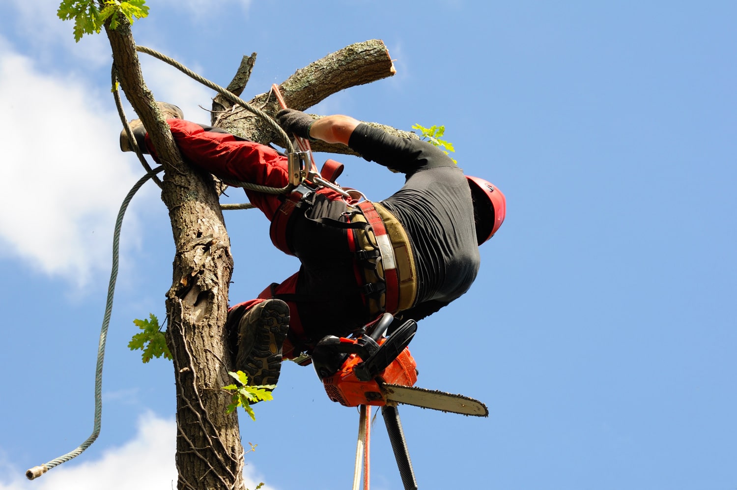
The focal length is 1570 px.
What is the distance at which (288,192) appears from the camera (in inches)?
281

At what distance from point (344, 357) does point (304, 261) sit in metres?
0.50

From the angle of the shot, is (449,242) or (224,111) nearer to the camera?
(449,242)

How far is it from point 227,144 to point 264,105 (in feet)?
8.79

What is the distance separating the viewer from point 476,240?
25.8ft

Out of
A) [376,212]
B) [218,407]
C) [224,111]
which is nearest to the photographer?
[218,407]

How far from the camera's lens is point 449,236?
7.26 meters

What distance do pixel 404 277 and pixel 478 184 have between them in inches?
49.2

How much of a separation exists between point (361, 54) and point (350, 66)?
11cm

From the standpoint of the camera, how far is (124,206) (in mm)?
7629

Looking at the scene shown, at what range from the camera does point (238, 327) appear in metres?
6.52

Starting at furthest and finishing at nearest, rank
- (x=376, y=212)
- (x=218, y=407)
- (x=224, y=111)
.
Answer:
1. (x=224, y=111)
2. (x=376, y=212)
3. (x=218, y=407)

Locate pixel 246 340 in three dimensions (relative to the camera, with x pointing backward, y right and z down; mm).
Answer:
(-6199, -481, 377)

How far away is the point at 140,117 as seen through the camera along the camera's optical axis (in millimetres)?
7156

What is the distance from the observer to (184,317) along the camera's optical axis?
6.19 m

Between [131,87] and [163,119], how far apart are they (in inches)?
12.1

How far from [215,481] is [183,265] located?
54.2 inches

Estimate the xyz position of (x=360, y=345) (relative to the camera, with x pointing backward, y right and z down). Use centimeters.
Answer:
(-656, -3, 42)

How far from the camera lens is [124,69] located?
6848mm

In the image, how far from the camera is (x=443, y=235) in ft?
23.7

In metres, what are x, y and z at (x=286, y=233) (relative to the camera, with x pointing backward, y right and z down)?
(-7.12, -0.37, -0.05)

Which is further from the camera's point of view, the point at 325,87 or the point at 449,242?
the point at 325,87
